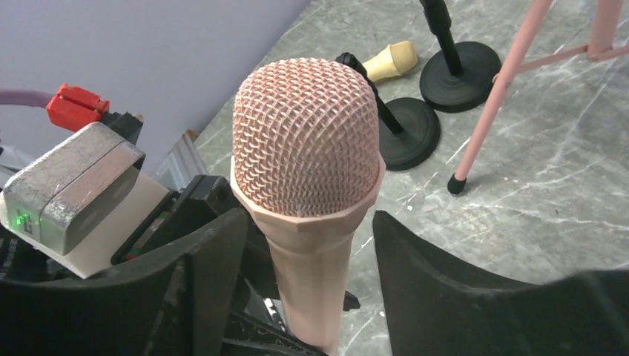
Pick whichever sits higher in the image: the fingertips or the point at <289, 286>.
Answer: the fingertips
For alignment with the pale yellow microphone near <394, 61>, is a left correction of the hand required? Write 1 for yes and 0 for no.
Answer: 0
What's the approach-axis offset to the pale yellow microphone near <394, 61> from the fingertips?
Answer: 36.5 centimetres
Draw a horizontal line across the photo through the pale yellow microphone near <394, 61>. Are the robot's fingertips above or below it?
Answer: below
